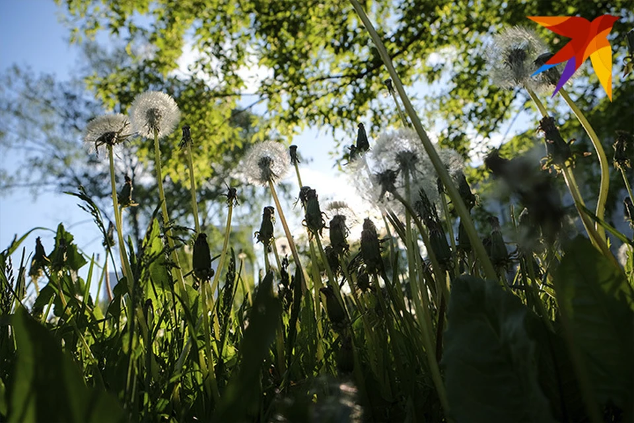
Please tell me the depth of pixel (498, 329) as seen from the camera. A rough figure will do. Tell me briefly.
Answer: The estimated depth of pixel (498, 329) from the camera is 14 inches.
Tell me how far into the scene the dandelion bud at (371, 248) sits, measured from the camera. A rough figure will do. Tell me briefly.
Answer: The dandelion bud at (371, 248) sits 18 inches from the camera.
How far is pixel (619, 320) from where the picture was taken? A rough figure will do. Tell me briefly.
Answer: From the viewpoint of this photo, pixel (619, 320) is 14 inches away.
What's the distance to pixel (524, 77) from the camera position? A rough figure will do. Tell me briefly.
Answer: The estimated depth of pixel (524, 77) from the camera is 22 inches.
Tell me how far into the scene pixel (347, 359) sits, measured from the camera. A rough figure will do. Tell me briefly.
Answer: From the viewpoint of this photo, pixel (347, 359) is 16 inches away.
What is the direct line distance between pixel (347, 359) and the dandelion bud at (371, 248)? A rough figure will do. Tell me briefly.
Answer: A straight line from pixel (347, 359) to the dandelion bud at (371, 248) would be 3 inches long.
